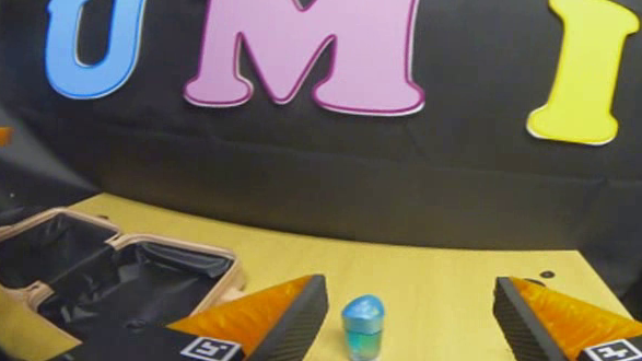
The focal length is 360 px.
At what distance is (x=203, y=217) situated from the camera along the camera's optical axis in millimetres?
698

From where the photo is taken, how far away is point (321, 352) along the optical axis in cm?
39.2

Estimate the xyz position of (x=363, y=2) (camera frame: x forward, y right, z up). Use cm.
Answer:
(42.5, 4.7, 28.0)

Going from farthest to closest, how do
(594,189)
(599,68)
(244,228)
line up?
(244,228) > (594,189) > (599,68)

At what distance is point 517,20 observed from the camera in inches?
15.37

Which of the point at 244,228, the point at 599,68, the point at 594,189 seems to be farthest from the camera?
the point at 244,228

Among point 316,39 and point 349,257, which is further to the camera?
point 349,257

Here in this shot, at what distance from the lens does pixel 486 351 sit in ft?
1.200

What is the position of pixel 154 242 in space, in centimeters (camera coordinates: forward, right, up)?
(53.7, -28.9, -12.0)

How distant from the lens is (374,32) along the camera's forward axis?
0.438m

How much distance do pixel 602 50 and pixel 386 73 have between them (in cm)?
35.5

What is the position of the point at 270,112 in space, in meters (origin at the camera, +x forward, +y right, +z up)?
(0.519, -0.080, 0.115)

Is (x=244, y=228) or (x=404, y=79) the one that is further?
(x=244, y=228)

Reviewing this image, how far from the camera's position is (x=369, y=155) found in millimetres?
526

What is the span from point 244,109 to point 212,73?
0.276 ft

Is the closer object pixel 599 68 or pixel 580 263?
pixel 599 68

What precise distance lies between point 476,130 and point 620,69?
0.941 feet

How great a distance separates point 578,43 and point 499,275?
0.464 metres

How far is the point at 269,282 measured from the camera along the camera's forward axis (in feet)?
1.749

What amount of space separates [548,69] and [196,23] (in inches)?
21.90

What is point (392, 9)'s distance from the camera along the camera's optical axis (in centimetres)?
42.2

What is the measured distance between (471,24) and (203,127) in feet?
1.499

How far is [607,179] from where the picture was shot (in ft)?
1.527
